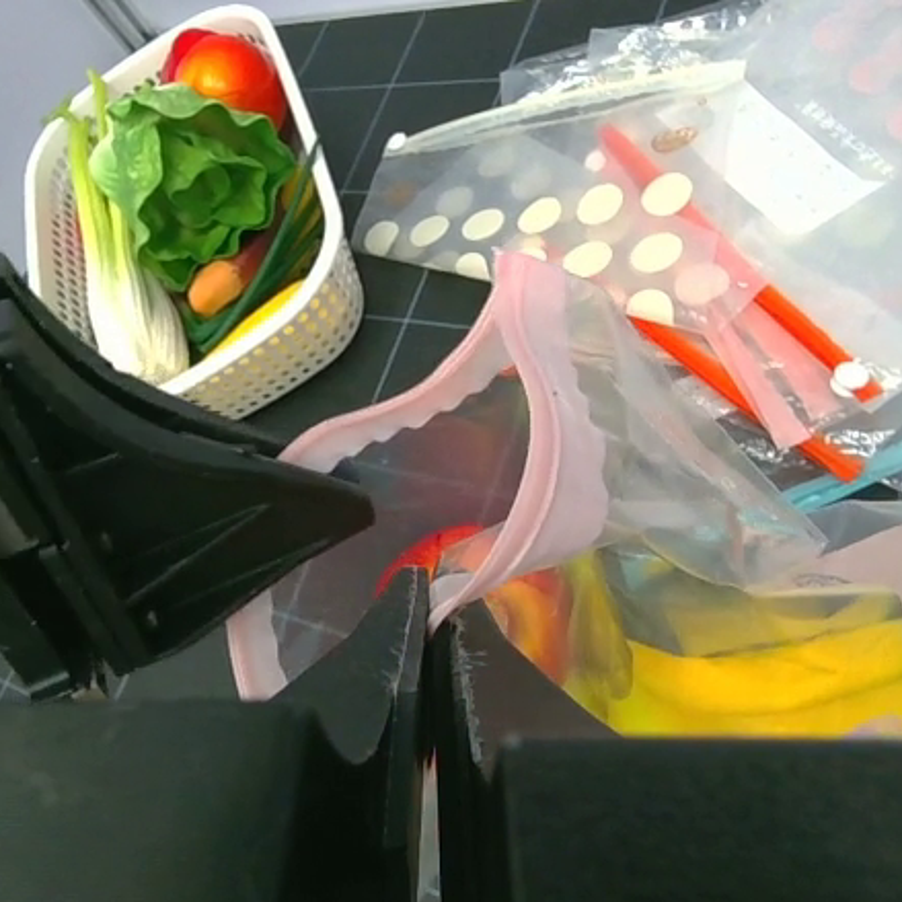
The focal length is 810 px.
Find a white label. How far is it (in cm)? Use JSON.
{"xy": [773, 163], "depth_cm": 47.2}
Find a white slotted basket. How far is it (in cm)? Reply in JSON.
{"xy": [307, 333], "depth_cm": 50.8}
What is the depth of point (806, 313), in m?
0.430
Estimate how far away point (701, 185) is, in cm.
47.1
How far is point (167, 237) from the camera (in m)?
0.500
